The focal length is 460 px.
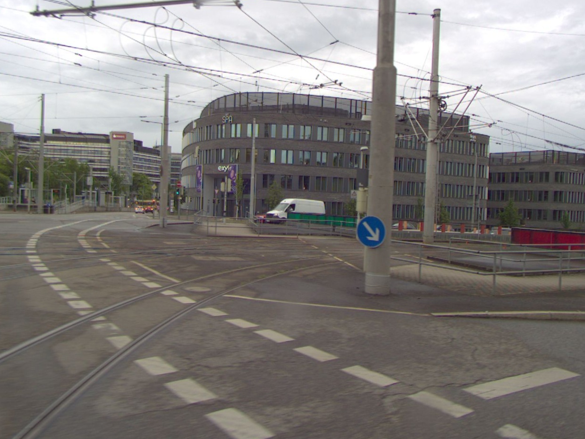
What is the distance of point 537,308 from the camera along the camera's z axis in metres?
7.52

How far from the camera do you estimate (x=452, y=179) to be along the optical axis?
82.2m

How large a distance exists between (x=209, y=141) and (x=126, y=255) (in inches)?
2554

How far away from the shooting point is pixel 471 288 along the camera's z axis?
32.2 feet

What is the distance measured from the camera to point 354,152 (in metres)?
73.0

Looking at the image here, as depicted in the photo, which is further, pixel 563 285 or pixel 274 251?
pixel 274 251

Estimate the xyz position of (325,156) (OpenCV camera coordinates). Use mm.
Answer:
(4828, -9268, 71478)

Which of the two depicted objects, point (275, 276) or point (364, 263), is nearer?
point (275, 276)

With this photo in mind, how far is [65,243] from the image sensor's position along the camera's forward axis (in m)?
11.2

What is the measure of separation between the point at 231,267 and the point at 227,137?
62601 millimetres

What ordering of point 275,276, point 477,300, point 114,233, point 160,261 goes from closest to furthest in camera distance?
point 477,300 → point 275,276 → point 160,261 → point 114,233

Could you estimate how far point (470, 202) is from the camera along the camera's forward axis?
228 ft

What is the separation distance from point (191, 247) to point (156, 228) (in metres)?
8.62

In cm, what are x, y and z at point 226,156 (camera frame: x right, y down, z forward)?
(-1017, -931, 7040)

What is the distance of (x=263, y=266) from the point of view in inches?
407

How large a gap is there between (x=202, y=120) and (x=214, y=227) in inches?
2033

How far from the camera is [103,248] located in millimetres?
10428

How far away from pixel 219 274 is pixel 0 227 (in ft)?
31.0

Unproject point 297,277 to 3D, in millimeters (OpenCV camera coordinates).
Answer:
(77, 1067, 9058)

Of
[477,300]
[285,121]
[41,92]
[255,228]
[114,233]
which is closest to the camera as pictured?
[477,300]

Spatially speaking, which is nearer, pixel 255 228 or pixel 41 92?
pixel 255 228

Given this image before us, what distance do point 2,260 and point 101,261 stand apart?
1.75 metres

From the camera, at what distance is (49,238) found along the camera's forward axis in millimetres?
11625
